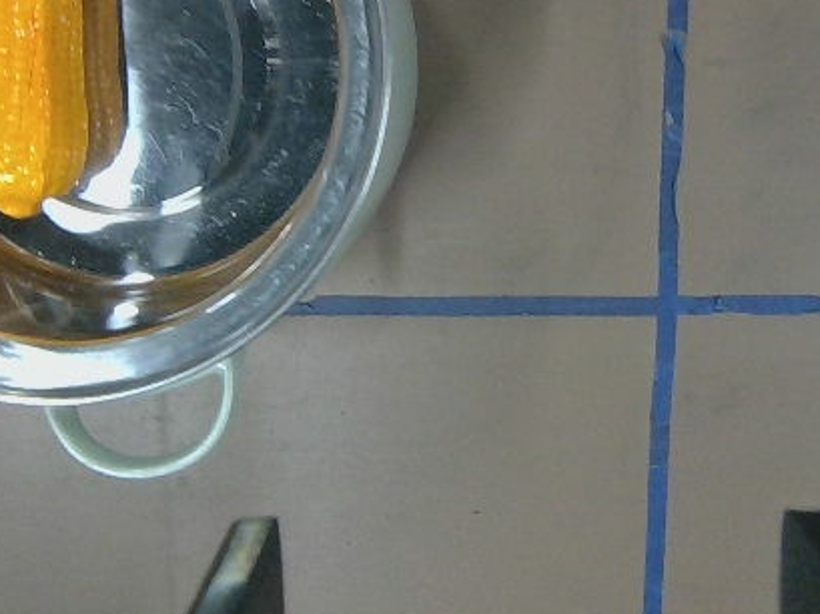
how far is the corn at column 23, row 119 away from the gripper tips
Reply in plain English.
The gap is 11.2 inches.
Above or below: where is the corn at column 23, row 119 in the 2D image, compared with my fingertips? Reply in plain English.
The corn at column 23, row 119 appears above the fingertips in the 2D image.
